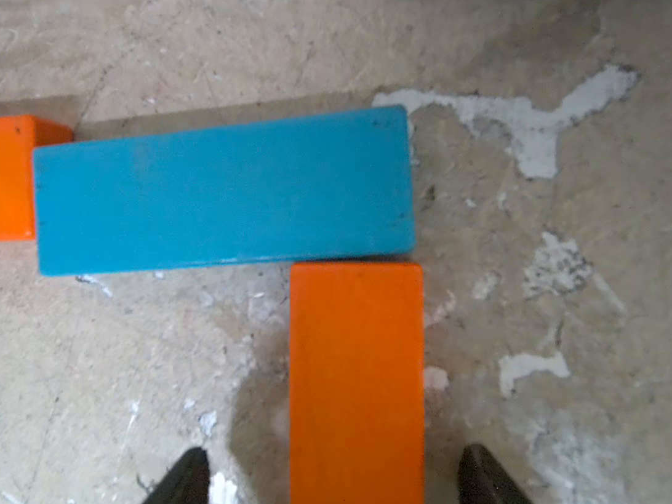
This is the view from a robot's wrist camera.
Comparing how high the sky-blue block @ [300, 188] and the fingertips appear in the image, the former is higher.
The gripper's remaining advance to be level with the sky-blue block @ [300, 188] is 0.022 meters.
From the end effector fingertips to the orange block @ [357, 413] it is 0.018 meters.
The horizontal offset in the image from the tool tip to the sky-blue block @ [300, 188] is 0.007 meters to the left.
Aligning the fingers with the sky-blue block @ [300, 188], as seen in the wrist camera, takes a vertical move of 0.056 meters up.
